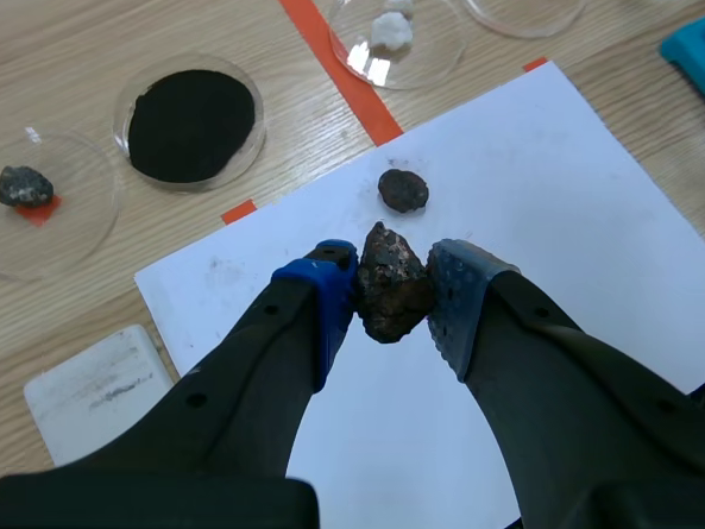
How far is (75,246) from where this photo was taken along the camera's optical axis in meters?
0.26

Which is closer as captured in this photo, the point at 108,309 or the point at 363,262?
the point at 363,262

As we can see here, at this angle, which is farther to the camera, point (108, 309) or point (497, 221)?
point (497, 221)

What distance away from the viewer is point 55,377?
0.754 feet

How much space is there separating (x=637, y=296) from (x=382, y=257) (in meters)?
0.20

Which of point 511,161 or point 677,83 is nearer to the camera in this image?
point 511,161

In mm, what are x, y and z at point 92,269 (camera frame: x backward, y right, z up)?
(-258, -144, -3)

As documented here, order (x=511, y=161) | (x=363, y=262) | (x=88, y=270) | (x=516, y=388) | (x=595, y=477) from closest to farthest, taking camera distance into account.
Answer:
(x=595, y=477), (x=516, y=388), (x=363, y=262), (x=88, y=270), (x=511, y=161)

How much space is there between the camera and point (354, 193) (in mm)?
277

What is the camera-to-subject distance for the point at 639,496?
2.03 inches

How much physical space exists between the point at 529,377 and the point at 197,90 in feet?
0.89

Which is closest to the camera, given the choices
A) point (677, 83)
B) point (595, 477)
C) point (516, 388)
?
point (595, 477)

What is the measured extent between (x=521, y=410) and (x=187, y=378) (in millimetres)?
68

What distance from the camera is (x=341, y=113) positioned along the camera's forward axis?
0.962 ft

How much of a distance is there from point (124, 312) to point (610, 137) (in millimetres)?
310

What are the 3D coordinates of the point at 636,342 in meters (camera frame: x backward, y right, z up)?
(-0.257, 0.157, -0.044)

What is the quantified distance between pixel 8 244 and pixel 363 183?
204 mm

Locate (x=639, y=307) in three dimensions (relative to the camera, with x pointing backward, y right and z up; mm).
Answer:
(-263, 163, -24)

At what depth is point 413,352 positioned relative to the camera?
0.25m

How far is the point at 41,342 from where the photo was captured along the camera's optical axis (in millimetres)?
245

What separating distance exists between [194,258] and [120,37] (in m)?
0.17

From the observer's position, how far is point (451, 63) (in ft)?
1.01

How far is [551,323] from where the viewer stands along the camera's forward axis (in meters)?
0.09
